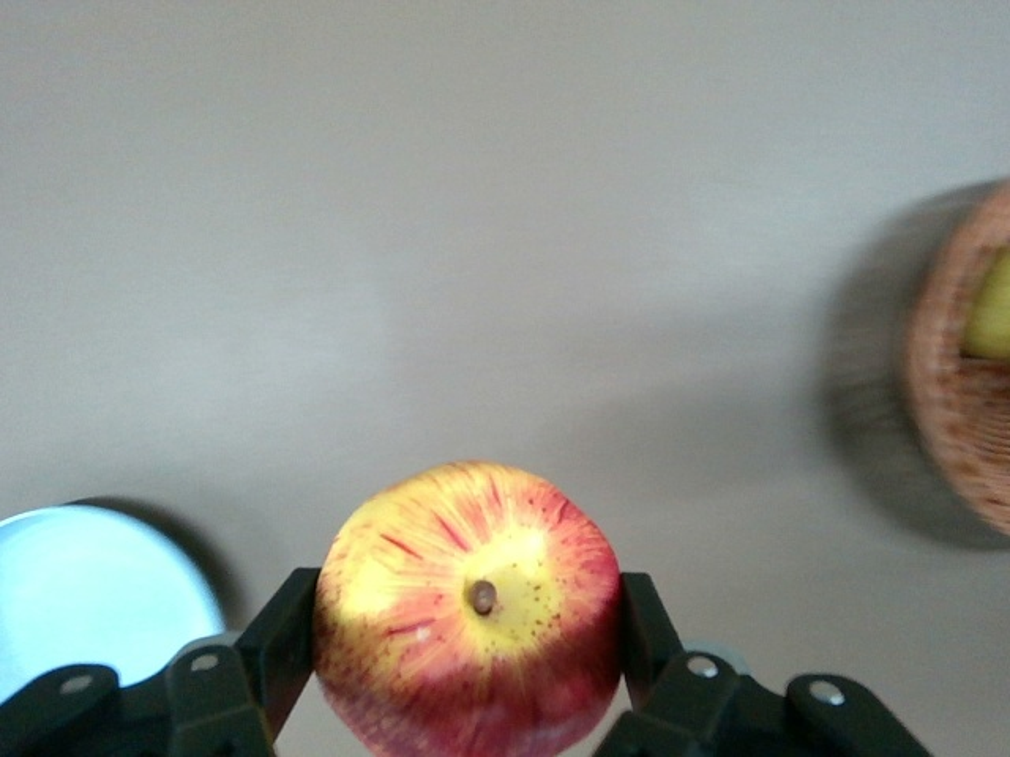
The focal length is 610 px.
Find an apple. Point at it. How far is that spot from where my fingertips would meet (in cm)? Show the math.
Where the fingertips would meet: at (471, 616), depth ≈ 16.4 cm
Apple: at (467, 590), depth ≈ 12.1 cm
Forward = object depth - fingertip depth = 12.1 - 16.4 = -4.3 cm
Right of the fingertips ≈ 0.2 cm
Down from the fingertips ≈ -2.1 cm
Total distance = √(forward² + right² + down²) = √((-4.3)² + 0.2² + (-2.1)²) = 4.8 cm
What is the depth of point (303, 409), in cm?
41.4
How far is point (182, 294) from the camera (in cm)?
40.9
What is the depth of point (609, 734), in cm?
8.5
